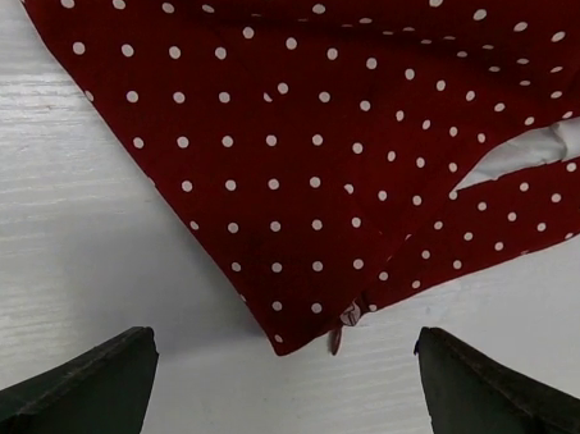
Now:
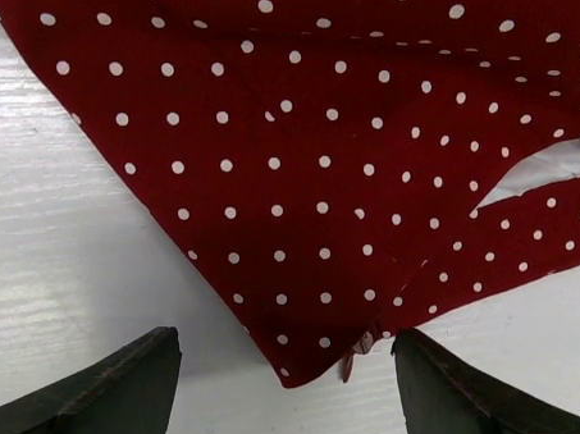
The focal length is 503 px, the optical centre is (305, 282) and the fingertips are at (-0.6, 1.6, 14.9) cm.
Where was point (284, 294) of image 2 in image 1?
[279, 262]
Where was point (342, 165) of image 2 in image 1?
[333, 144]
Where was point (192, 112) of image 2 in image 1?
[197, 91]
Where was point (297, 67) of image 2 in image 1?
[293, 52]
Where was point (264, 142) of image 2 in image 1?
[262, 121]
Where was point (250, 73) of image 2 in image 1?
[250, 57]
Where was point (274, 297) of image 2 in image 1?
[270, 265]
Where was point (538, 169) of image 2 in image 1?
[511, 155]
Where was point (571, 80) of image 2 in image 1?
[538, 69]
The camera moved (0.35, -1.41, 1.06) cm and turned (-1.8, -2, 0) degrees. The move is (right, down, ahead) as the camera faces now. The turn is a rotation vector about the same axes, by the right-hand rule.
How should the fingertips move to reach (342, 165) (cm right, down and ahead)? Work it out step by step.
Same point in image 1: (333, 144)
Lens distortion: small
Without the rotation = (333, 144) rotated by (1.8, 2, 0) degrees = (351, 126)
Shift in y = 126 - 165 = -39 px
Pixels from centre = 126 - 282 = -156 px
Depth = (focal length * move down - pixels from centre * move ahead) / shift = (503 * (-1.41) - (-156) * 1.06) / (-39) = (-709.23 - (-165.36)) / (-39) = -543.87 / (-39) = 13.9 cm
Right of the camera = (x - centre x) * depth / focal length = (342 - 305) * 13.9 / 503 = 1.0 cm
Down from the camera = (y - centre y) * depth / focal length = (165 - 282) * 13.9 / 503 = -3.2 cm
From the fingertips = (right, down, depth) - fingertips = (1.0, -3.2, 13.9) - (-0.6, 1.6, 14.9) = (1.6, -4.8, -1.0) cm
Would the fingertips close on that exact spot? no
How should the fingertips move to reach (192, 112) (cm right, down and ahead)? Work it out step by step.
Same point in image 1: (197, 91)
Lens distortion: small
Without the rotation = (197, 91) rotated by (1.8, 2, 0) degrees = (214, 74)
Shift in y = 74 - 112 = -38 px
Pixels from centre = 74 - 282 = -208 px
Depth = (focal length * move down - pixels from centre * move ahead) / shift = (503 * (-1.41) - (-208) * 1.06) / (-38) = (-709.23 - (-220.48)) / (-38) = -488.75 / (-38) = 12.9 cm
Right of the camera = (x - centre x) * depth / focal length = (192 - 305) * 12.9 / 503 = -2.9 cm
Down from the camera = (y - centre y) * depth / focal length = (112 - 282) * 12.9 / 503 = -4.4 cm
From the fingertips = (right, down, depth) - fingertips = (-2.9, -4.4, 12.9) - (-0.6, 1.6, 14.9) = (-2.3, -6.0, -2.0) cm
Would the fingertips close on that exact spot? no
